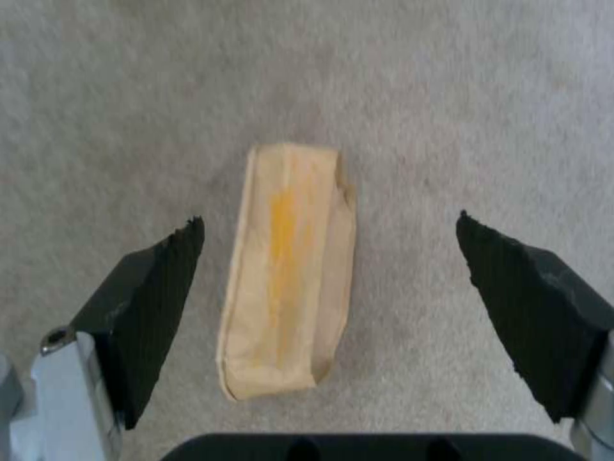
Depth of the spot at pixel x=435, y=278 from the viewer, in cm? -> Roughly 34.0 cm.
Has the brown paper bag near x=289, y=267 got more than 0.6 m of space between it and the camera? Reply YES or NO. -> NO.
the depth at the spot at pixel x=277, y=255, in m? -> Estimated at 0.245 m.
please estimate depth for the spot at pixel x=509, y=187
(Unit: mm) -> I'd estimate 375 mm.
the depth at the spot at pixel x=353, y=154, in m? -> Its depth is about 0.355 m.
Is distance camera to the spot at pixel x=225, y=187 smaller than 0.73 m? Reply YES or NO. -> YES.
